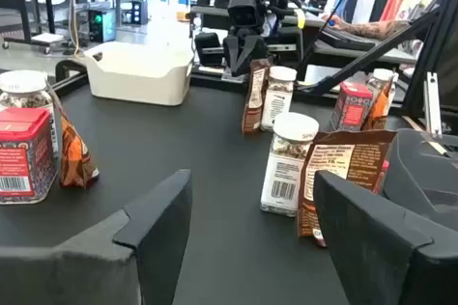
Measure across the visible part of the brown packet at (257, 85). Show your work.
Actual size ≈ 12.5 cm
Edges: (250, 133), (262, 59)
Apparent size = √((262 − 250)² + (133 − 59)²) = 75 px
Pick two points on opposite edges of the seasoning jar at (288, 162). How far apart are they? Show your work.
Actual size ≈ 11.0 cm
Edges: (277, 212), (299, 114)
Apparent size = √((299 − 277)² + (212 − 114)²) = 100 px
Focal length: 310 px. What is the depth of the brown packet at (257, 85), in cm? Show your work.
Depth = focal length × actual size / apparent size = 310 × 12.5 / 75 = 51.7 cm
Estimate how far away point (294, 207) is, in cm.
33.8
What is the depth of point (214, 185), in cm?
38.5
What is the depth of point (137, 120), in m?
0.53
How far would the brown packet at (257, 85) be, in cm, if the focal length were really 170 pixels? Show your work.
Depth = focal length × actual size / apparent size = 170 × 12.5 / 75 = 28.3 cm
